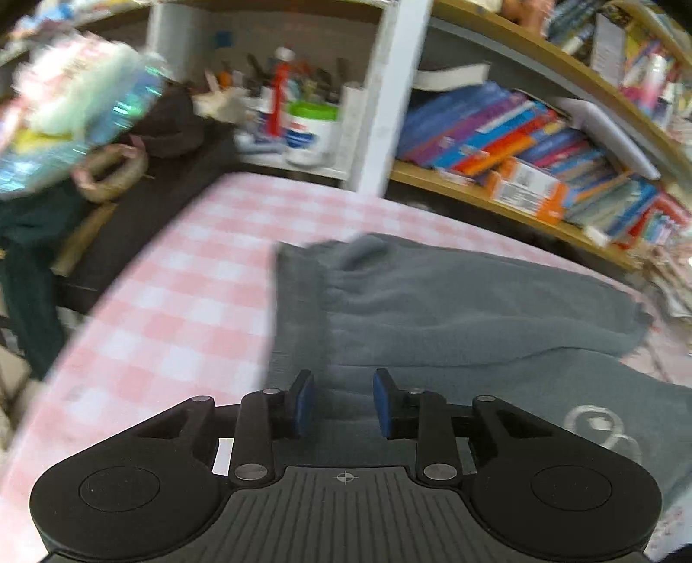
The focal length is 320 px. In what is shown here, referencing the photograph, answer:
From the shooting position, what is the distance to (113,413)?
0.149 metres

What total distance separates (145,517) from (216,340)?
0.177 metres

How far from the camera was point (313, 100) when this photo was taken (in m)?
0.483

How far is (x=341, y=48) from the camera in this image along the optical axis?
507mm

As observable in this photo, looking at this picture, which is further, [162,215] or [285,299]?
[162,215]

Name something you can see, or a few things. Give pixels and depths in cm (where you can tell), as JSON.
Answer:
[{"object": "pink checked tablecloth", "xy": [182, 295], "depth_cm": 23.3}, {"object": "waistband", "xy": [299, 312]}]

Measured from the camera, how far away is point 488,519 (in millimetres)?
45

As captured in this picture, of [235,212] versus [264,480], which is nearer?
[264,480]

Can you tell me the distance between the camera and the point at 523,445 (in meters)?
0.065

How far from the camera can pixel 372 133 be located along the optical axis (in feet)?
1.247

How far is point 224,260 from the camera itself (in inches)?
10.79

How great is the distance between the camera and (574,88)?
0.382 m

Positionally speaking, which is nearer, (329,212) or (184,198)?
(184,198)

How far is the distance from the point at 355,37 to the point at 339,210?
42.8cm

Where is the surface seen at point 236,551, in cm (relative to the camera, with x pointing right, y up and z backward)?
(-1.8, -4.0, -3.8)

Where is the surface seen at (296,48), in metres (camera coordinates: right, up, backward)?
(-0.102, 0.515, -0.512)

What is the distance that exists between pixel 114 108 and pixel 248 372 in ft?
0.969

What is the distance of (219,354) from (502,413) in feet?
0.574
